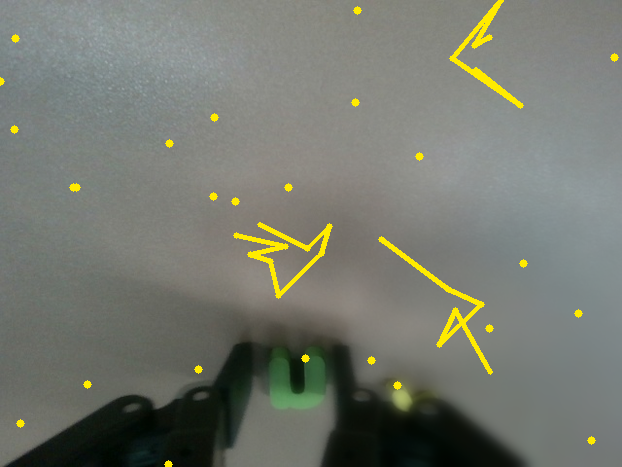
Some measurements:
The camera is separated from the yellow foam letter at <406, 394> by 15.5 centimeters.
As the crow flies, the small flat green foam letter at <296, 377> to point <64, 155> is 12.4 centimeters.
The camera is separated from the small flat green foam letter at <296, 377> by 15.7 centimeters.
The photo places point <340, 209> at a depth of 14.5 centimeters.
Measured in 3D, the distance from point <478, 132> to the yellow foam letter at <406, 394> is 10.7 centimeters.
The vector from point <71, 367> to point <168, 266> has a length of 6.3 centimeters.
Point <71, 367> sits 15.7 centimeters from the camera.
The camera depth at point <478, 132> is 13.9 centimeters.
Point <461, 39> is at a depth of 13.2 centimeters.
